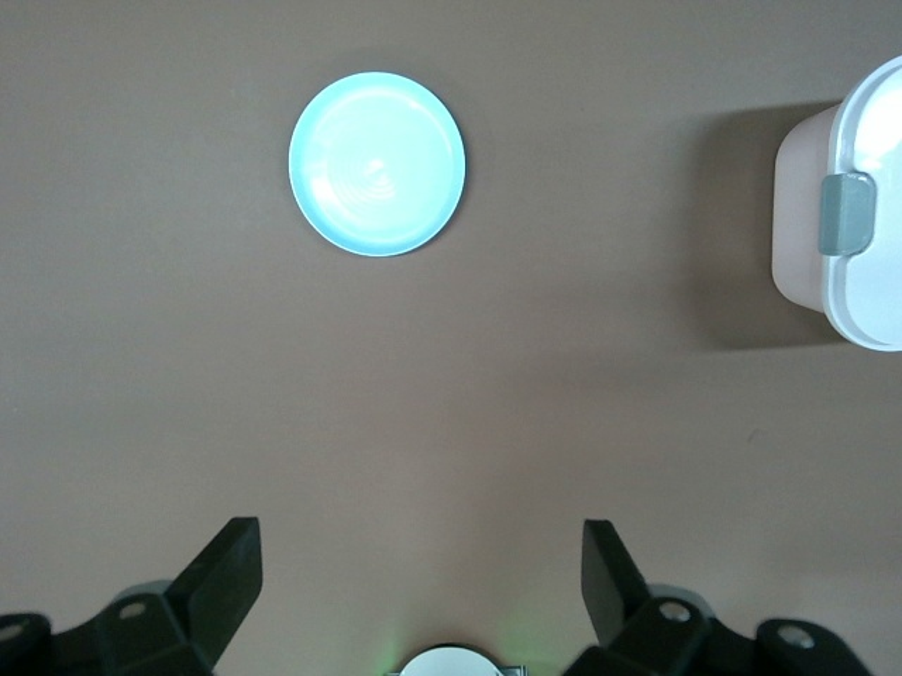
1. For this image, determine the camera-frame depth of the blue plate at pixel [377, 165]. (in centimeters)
About 57.9 centimeters
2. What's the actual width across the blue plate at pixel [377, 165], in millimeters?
About 187 millimeters
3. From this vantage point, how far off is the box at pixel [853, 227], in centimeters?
About 43.8 centimeters
